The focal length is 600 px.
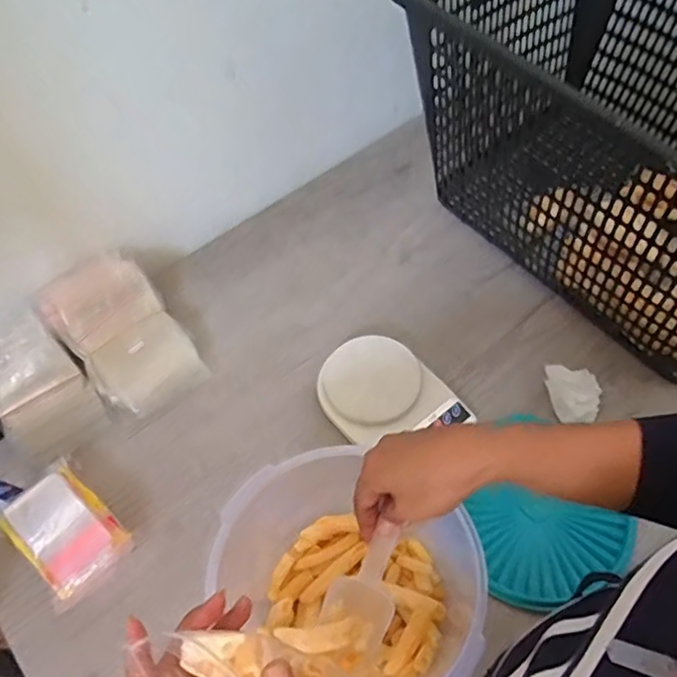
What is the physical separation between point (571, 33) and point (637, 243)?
0.468 m

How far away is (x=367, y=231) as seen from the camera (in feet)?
2.813

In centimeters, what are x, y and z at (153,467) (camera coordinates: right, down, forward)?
(-20.7, 14.6, 68.4)

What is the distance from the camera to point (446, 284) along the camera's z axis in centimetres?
81.1

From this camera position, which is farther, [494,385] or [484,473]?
[494,385]

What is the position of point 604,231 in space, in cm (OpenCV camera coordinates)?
(27.5, -11.0, 61.7)

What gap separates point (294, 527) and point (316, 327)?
0.874ft

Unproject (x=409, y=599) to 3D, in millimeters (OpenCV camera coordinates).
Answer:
(68, 250, 560)

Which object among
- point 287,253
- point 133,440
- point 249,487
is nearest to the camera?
point 249,487

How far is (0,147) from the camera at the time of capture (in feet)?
2.056

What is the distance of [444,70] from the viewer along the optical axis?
2.193 ft

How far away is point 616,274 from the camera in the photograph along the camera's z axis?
646 millimetres

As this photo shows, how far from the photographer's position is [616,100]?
925 mm

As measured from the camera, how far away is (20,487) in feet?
2.288

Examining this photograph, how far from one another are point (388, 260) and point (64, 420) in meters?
0.449

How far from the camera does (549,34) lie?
0.911m

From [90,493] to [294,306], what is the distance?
12.98 inches

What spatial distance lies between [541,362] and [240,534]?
0.406 m

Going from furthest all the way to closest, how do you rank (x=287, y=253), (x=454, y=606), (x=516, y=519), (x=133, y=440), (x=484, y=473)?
(x=287, y=253) → (x=133, y=440) → (x=516, y=519) → (x=454, y=606) → (x=484, y=473)

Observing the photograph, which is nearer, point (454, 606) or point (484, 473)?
point (484, 473)

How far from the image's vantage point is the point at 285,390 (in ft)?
2.420

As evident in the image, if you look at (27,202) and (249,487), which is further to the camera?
(27,202)

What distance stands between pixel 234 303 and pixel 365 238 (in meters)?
0.202
